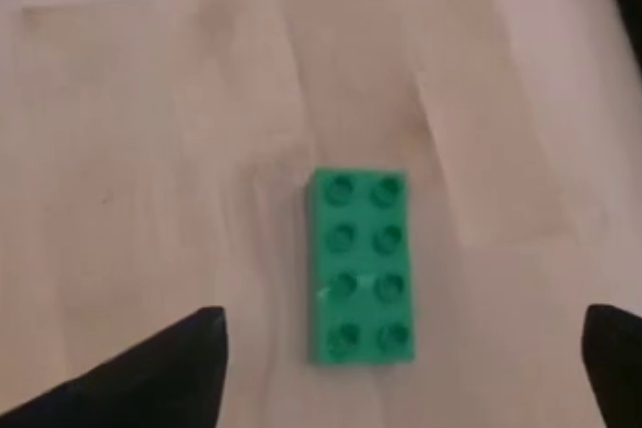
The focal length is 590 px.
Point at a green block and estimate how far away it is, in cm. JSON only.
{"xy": [357, 198], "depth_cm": 18.3}
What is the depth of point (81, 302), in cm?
17.4
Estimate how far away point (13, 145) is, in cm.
18.0
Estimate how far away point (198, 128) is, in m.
0.20
